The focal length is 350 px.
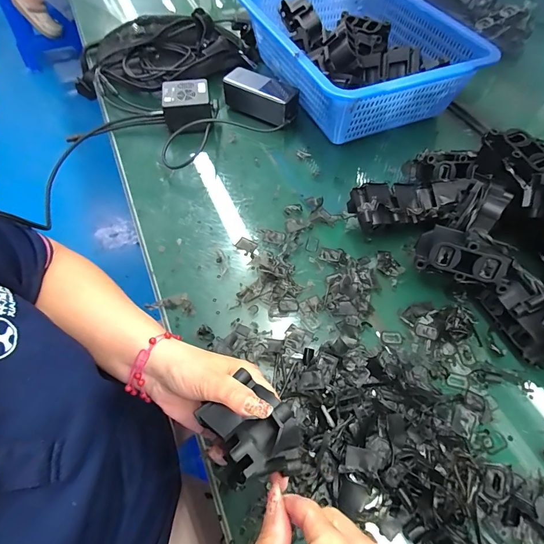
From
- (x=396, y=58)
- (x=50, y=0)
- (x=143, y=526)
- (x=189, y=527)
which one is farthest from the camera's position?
(x=50, y=0)

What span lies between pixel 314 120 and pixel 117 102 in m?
0.36

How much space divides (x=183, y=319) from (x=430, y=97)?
518mm

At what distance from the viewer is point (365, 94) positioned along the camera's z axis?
459 mm

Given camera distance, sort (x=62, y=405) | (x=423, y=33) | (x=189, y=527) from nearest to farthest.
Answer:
(x=62, y=405) → (x=189, y=527) → (x=423, y=33)

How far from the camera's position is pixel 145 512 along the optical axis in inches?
15.02

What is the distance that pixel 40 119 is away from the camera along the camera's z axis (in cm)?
224.1

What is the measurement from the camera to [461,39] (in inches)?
22.18

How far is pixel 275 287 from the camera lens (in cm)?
42.8

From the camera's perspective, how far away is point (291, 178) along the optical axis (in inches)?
21.23

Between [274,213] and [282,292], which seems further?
[274,213]

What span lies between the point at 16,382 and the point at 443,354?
39.2cm

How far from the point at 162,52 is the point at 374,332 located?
0.72m

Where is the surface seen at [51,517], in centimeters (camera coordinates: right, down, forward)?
(-14.0, 15.6, 22.6)

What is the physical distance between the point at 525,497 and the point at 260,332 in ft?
0.95

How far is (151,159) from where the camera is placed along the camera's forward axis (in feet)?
1.86

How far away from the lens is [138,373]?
30.2 cm

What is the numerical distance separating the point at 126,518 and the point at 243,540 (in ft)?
0.41

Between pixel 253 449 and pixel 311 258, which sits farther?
pixel 311 258

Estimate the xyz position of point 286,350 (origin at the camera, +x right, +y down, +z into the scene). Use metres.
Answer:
(0.017, 0.086, 0.385)

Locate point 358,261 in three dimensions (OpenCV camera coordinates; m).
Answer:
(0.115, -0.014, 0.453)

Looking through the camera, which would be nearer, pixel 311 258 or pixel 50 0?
pixel 311 258

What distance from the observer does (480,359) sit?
0.38 metres
